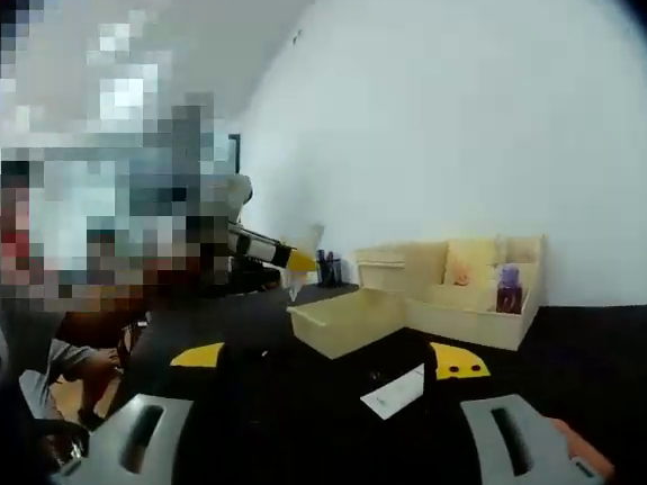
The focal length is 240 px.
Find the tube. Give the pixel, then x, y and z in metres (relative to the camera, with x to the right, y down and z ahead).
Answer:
(391,394), at (0.067, 0.156, 0.200)

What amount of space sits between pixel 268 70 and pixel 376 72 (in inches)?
58.88

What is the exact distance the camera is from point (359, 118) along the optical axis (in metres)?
0.757

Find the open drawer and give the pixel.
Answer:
(343, 320)

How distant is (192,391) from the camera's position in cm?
6.3

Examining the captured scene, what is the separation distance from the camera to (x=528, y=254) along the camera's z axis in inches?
12.87

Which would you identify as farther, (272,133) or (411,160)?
(272,133)

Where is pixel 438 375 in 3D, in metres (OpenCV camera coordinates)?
(0.043, 0.051, 0.073)

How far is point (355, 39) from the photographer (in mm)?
704

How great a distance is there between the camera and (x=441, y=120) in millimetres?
486

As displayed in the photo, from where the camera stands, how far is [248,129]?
2.154 metres

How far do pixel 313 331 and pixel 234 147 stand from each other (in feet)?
9.227

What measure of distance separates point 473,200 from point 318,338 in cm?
43.2

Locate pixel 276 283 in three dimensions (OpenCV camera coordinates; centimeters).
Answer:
(-32.5, 27.8, 159.6)

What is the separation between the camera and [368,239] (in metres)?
0.783

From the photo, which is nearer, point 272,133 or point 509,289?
point 509,289

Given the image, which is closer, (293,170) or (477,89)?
(477,89)

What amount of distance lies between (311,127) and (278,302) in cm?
82.2

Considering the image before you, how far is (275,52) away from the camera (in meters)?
1.465
